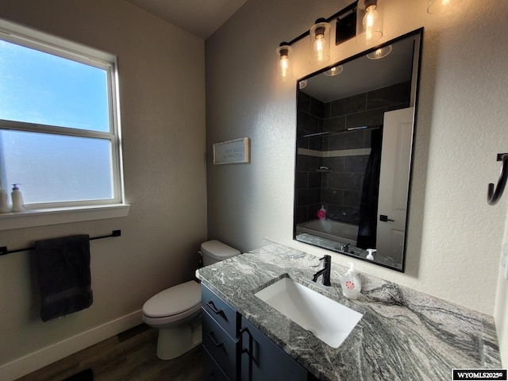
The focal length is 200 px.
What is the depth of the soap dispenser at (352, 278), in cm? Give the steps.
Endpoints: (350, 263), (357, 298)
Actual size ≈ 16.5 cm
Size in the image = √((357 − 350)² + (298 − 263)²) = 36 px
Distance from the camera = focal length × actual size ÷ size in the image = 200 × 16.5 ÷ 36 = 91.7 cm
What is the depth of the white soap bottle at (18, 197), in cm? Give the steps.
Endpoints: (16, 183), (18, 212)
Actual size ≈ 18.3 cm
Size in the image = √((18 − 16)² + (212 − 183)²) = 29 px
Distance from the camera = focal length × actual size ÷ size in the image = 200 × 18.3 ÷ 29 = 126.2 cm
